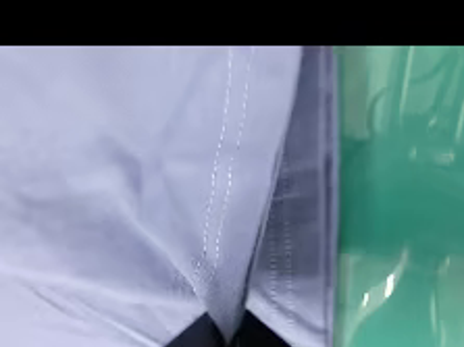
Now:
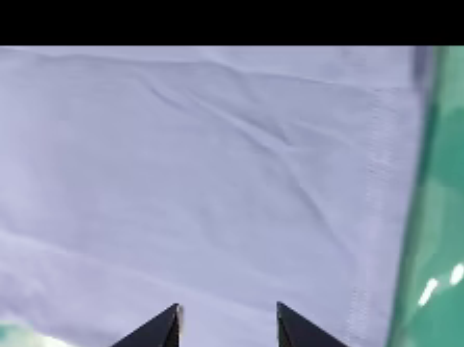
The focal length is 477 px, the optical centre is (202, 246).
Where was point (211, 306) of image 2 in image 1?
out of view
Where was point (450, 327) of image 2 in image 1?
out of view
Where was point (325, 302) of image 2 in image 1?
out of view
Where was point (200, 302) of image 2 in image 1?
out of view
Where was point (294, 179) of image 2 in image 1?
out of view
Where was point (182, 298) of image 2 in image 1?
out of view
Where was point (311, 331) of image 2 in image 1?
on the gripper
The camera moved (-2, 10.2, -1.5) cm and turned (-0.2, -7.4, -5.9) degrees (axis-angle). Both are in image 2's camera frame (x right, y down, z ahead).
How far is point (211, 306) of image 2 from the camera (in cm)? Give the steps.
In image 1: out of view, so can't triangulate
Estimated depth ≈ 34.4 cm
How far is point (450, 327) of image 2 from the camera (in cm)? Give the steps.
In image 1: out of view, so can't triangulate
Estimated depth ≈ 26.7 cm
